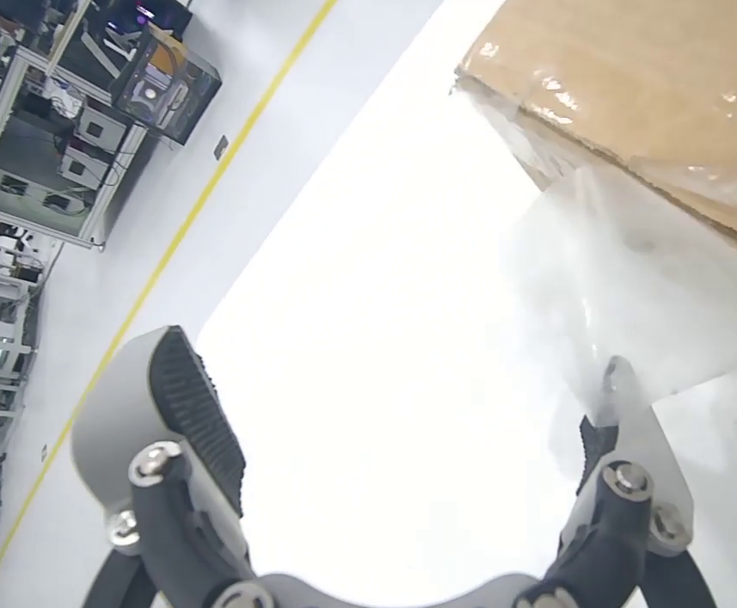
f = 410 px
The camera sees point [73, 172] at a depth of 285.7 centimeters.
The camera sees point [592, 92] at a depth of 11.2 centimeters.
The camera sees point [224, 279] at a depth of 184.8 centimeters.
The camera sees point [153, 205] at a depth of 269.0 centimeters.
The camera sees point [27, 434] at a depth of 344.5 centimeters.
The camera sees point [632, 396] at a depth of 9.2 centimeters.
